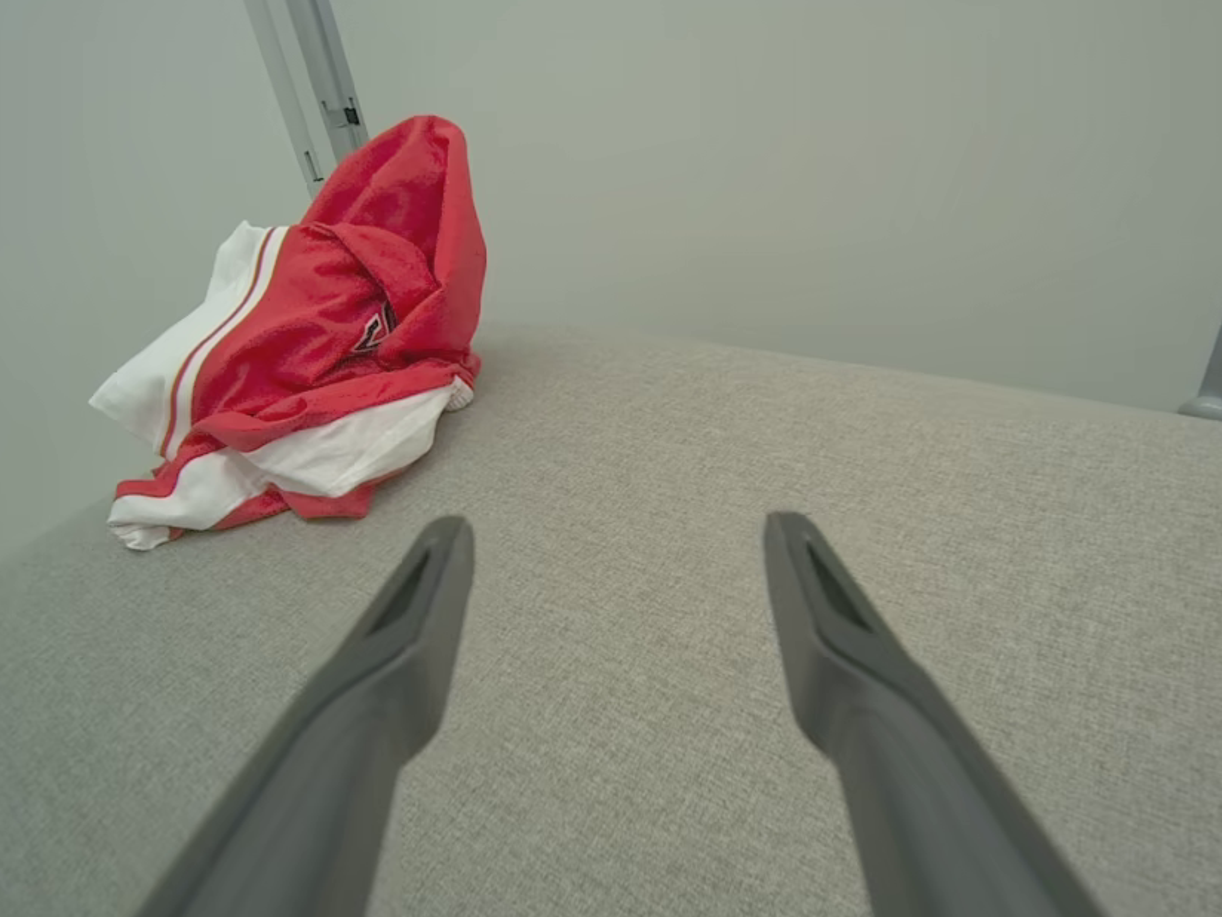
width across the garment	268 millimetres
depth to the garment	386 millimetres
